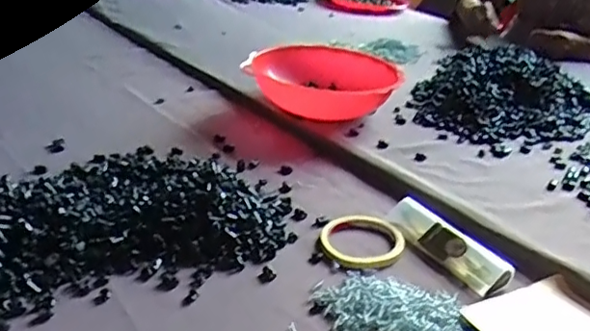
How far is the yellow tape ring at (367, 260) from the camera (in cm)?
63.3
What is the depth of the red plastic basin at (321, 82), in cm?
97.6
